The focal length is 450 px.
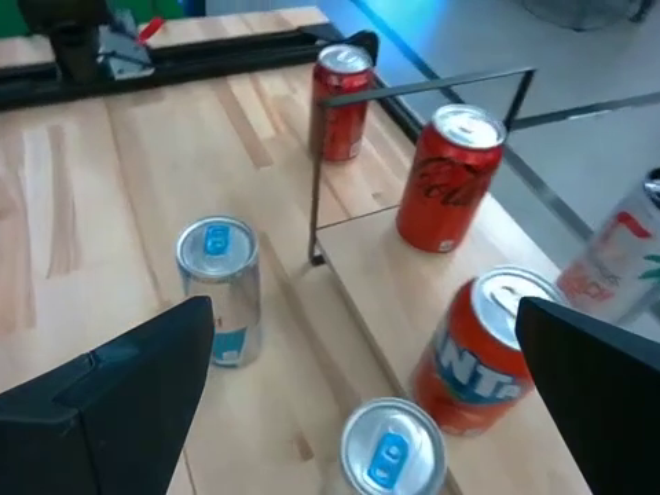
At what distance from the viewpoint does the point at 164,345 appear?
0.080m

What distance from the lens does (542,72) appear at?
2.464 m

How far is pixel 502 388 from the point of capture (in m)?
0.242

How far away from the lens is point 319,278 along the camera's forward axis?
0.439 meters

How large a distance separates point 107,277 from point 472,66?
8.144 feet

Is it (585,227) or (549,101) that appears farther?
(549,101)

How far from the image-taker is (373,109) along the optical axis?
24.75 inches

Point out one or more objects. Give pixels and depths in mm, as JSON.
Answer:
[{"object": "shelf", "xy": [377, 315], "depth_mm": 366}, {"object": "red Coca-Cola can", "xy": [447, 180], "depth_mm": 335}, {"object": "white can", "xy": [646, 245], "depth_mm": 257}, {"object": "orange Fanta can", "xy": [495, 352], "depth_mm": 227}]

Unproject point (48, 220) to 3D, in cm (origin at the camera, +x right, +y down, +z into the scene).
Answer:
(-28.5, -2.7, 45.2)

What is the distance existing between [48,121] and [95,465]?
0.608m

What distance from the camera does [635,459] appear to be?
0.234ft

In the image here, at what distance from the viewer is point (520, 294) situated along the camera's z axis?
241mm

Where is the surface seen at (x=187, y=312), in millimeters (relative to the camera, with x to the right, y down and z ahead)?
(-30, 14, 94)

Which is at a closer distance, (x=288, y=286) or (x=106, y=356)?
(x=106, y=356)

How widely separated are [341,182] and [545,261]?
0.236m

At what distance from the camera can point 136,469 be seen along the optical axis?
2.87 inches

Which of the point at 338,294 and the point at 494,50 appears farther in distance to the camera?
the point at 494,50

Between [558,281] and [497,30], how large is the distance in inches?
114.37
